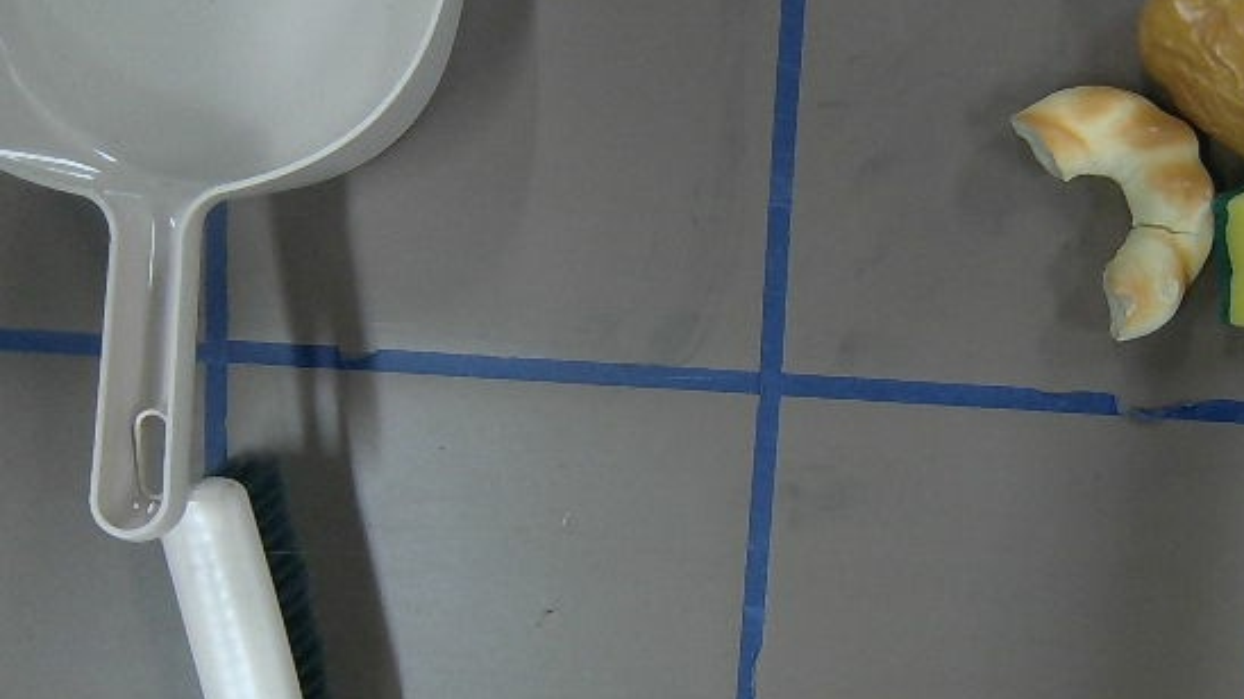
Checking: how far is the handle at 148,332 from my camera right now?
About 15.3 inches.
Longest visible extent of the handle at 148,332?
It measures roughly 5.0 inches.
